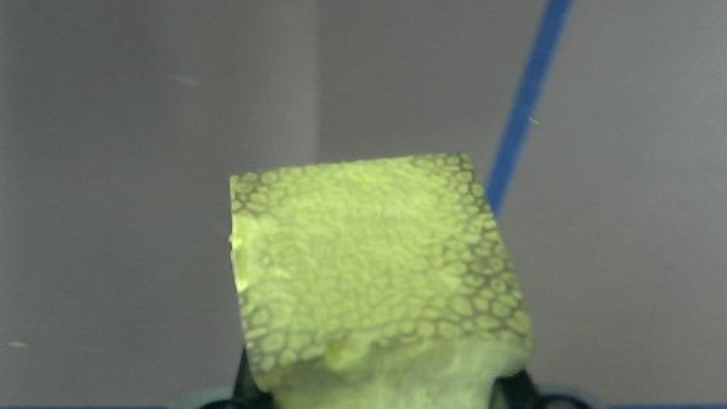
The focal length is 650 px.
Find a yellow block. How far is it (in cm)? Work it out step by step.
Position in the image: (384, 316)
Edges: (244, 324), (522, 299)
Size in the image = √((522 − 244)² + (324 − 299)²) = 279 px
Physical size ≈ 5.8 cm
Distance from the camera = focal length × physical size / size in the image = 650 × 5.8 / 279 = 13.5 cm
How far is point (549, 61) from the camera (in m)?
0.250
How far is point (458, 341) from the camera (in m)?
0.129
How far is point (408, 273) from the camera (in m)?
0.142
